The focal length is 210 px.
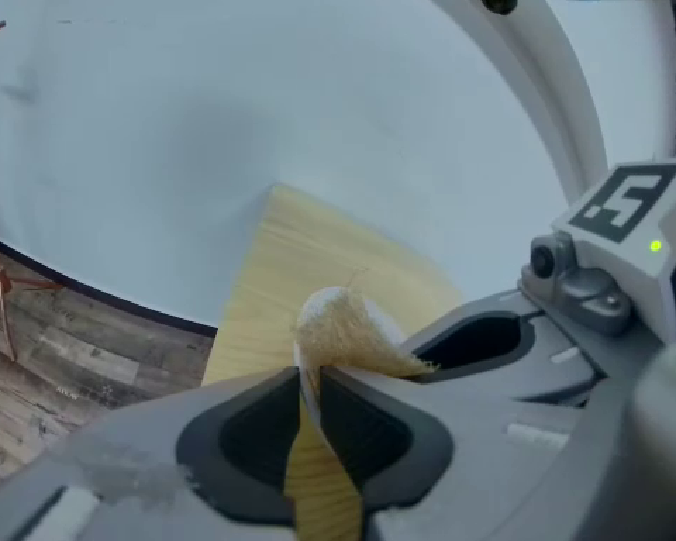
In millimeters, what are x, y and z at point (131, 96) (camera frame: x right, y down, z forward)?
(-432, -381, 240)

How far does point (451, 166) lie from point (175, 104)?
2.288 ft

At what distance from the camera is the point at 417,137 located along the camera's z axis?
46.2cm

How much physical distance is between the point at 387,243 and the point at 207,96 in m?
0.541

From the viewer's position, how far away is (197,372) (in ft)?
2.132

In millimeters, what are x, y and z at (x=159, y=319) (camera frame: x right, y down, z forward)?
(-687, 206, 651)

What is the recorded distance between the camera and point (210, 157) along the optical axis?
38.3 cm

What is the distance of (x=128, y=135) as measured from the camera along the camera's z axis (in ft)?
0.948

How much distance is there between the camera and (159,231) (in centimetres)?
45.4

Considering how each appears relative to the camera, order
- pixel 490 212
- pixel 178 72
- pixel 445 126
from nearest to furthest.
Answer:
pixel 178 72
pixel 445 126
pixel 490 212

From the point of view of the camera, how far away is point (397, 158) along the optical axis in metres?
0.488

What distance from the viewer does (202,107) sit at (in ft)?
1.031

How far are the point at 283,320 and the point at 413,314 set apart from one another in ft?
0.716

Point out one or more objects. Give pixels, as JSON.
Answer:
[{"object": "scrubber", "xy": [344, 328]}]

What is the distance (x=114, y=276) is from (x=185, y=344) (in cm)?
37.2

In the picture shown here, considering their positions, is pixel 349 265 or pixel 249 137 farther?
pixel 249 137

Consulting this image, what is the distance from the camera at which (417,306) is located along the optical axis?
35.3 centimetres

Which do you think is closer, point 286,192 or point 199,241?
point 286,192
